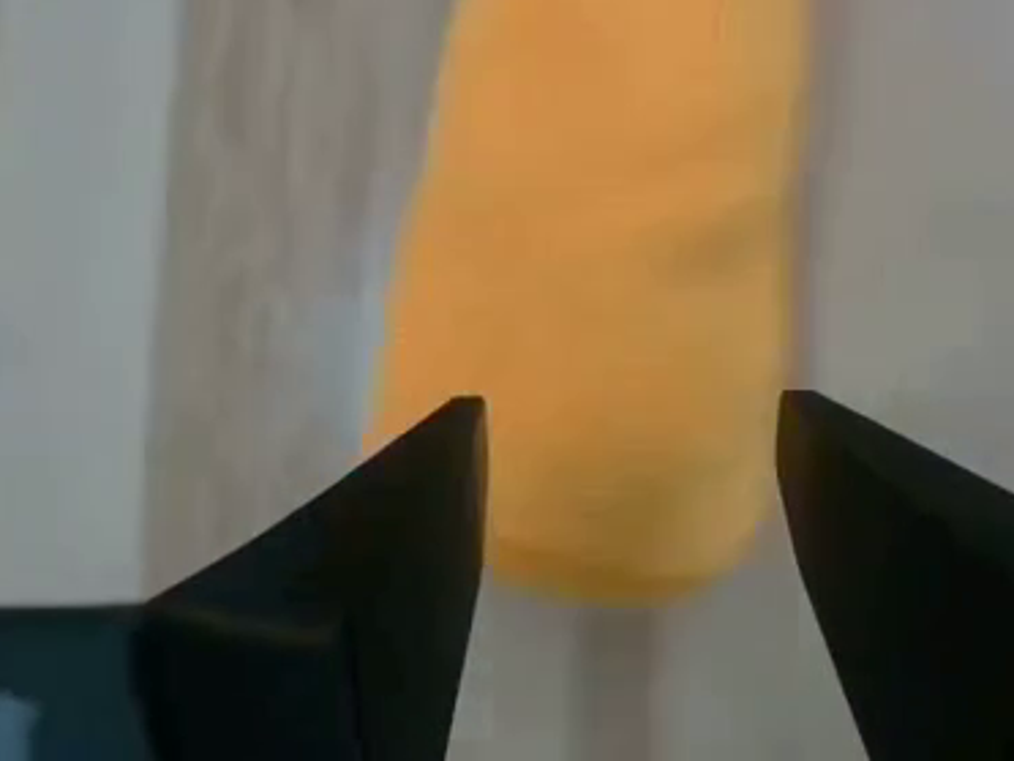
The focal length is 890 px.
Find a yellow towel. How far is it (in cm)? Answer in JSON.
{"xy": [595, 252], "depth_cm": 16.2}
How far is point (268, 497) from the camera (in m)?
0.176
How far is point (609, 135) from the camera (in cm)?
16.3
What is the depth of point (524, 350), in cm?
16.3
